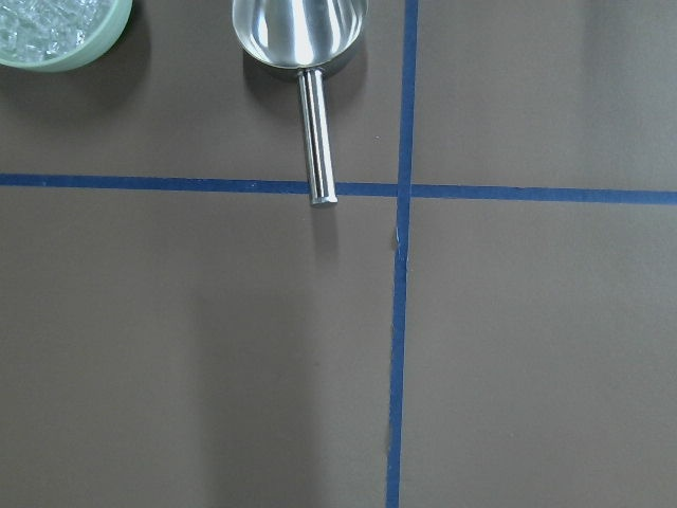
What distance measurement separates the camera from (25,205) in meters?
0.393

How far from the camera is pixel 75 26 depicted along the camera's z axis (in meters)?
0.351

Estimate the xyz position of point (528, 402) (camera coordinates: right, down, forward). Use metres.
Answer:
(0.146, 0.116, 0.378)

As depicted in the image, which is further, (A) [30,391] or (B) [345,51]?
(A) [30,391]

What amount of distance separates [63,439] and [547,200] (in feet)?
1.400

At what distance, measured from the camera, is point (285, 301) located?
1.263 ft

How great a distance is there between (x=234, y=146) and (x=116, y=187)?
100mm

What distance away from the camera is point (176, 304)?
0.388 m

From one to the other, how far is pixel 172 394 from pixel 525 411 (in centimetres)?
27.6

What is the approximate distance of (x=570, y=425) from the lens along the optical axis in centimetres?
37.6

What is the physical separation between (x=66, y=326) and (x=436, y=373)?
0.297 m

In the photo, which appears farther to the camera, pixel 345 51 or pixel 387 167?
pixel 387 167

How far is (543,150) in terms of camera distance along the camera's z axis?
14.84 inches

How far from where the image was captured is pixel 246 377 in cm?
38.6

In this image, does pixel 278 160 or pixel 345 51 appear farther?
pixel 278 160

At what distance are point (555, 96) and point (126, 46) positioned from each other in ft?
1.114

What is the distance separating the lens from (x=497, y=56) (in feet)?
1.240

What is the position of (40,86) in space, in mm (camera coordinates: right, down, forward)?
(-240, -134, 392)

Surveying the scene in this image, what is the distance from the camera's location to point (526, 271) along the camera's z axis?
378mm

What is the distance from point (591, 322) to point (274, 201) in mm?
263

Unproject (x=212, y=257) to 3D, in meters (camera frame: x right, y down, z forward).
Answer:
(-0.101, 0.004, 0.387)
